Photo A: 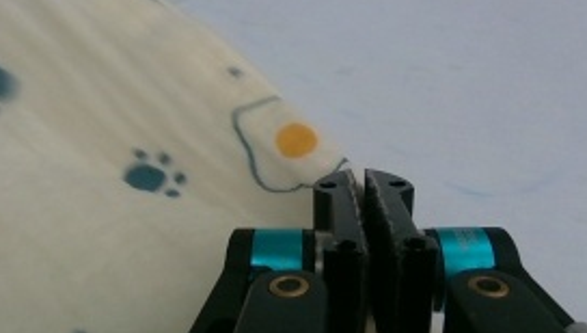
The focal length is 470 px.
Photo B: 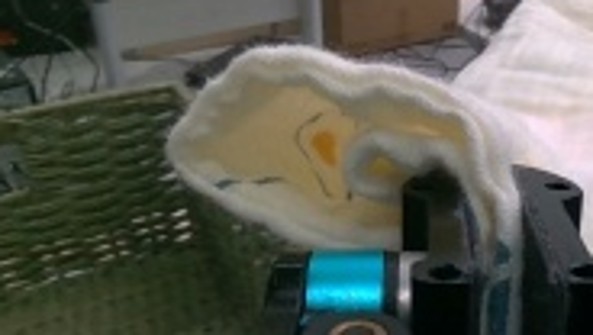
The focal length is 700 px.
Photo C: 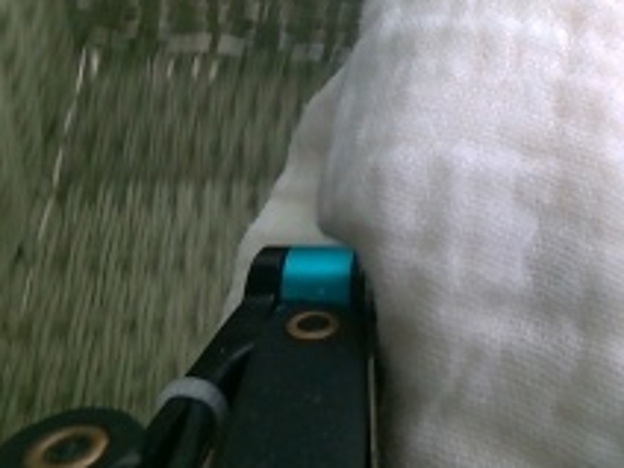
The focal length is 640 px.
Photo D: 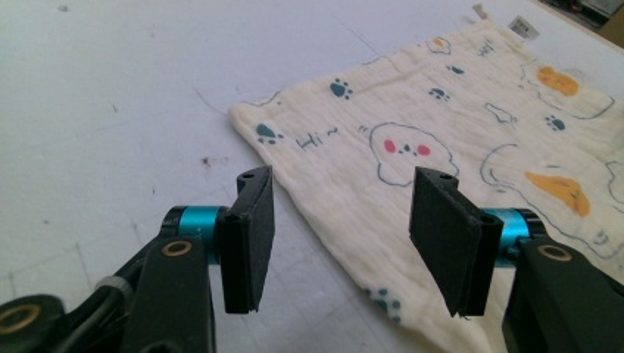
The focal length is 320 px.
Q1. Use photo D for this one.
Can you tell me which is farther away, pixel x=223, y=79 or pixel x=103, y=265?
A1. pixel x=223, y=79

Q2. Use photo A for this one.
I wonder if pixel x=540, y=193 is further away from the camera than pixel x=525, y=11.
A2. no

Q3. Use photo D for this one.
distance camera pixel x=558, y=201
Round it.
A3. 19 cm

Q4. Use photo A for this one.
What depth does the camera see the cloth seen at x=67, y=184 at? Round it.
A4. 11 cm

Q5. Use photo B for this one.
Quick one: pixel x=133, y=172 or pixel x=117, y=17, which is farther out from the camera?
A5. pixel x=117, y=17

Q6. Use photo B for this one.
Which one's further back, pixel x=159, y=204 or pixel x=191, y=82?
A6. pixel x=191, y=82

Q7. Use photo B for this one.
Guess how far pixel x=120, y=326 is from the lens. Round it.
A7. 42 cm

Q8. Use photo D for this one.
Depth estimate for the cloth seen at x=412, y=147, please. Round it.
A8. 20 cm

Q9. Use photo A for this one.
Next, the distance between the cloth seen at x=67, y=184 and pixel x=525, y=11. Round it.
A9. 17 cm

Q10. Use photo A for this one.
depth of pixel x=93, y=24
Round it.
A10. 14 cm

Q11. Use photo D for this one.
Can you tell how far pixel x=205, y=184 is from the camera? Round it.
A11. 15 cm

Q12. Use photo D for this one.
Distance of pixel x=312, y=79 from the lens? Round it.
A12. 22 cm

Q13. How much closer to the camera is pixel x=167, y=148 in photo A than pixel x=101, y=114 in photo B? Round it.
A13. 31 cm

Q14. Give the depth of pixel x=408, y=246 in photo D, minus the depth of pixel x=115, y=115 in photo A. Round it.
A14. 3 cm

